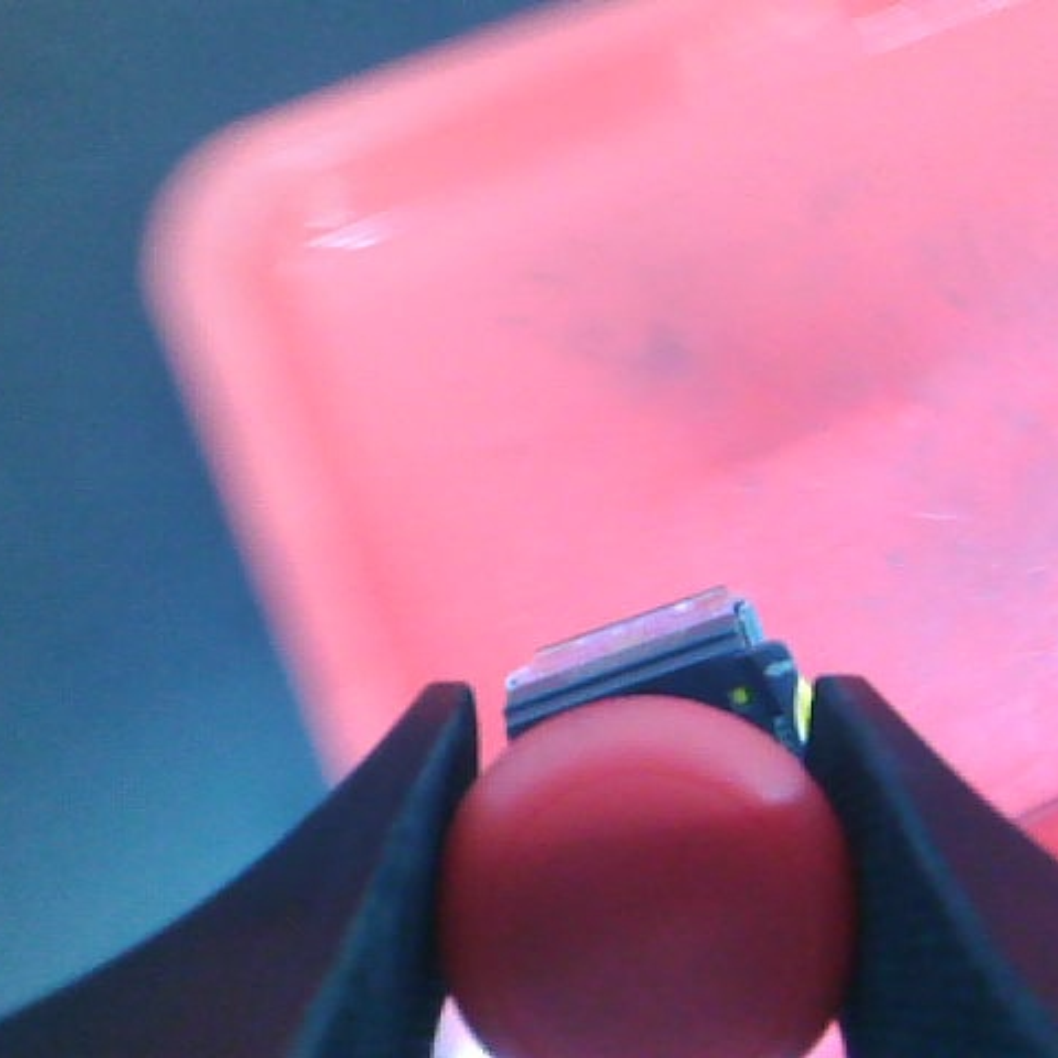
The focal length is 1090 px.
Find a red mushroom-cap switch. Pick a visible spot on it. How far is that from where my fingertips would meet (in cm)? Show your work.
Where the fingertips would meet: pixel (655, 752), depth ≈ 12.0 cm
Red mushroom-cap switch: pixel (646, 882), depth ≈ 8.9 cm
Ahead = object depth - fingertip depth = 8.9 - 12.0 = -3.1 cm
Right of the fingertips ≈ -0.1 cm
Down from the fingertips ≈ 0.3 cm
Distance = sqrt(ahead^2 + right^2 + down^2) = sqrt((-3.1)^2 + (-0.1)^2 + 0.3^2) = 3.1 cm
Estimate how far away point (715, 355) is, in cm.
29.5
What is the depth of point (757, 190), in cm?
30.2
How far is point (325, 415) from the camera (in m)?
0.290
